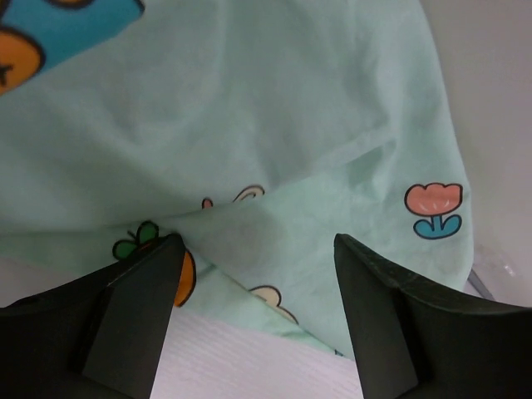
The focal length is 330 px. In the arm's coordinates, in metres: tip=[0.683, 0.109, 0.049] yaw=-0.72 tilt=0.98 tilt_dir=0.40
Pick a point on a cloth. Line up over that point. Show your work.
Cloth: at (259, 128)
Where the gripper would land: (239, 235)
Offset right in the picture ≈ -0.006 m, ignoring height (the point only appears right of the landing spot because of the viewpoint)
Offset up in the picture ≈ 0.048 m
Picture right, in the arm's axes = (cos(yaw), sin(yaw)) = (cos(-0.72), sin(-0.72)) = (0.752, -0.659)
Picture up, in the arm's axes = (-sin(yaw), cos(yaw)) = (0.659, 0.752)
Move = offset right * picture right + offset up * picture up = -0.006 * (0.752, -0.659) + 0.048 * (0.659, 0.752) = (0.027, 0.040) m
Goal = tip + move = (0.683, 0.109) + (0.027, 0.040) = (0.710, 0.149) m
Length of the move = sqrt(0.027^2 + 0.040^2) = 0.048 m
Lined up before the move (within 0.02 m)? 0.048 >= 0.02, so no
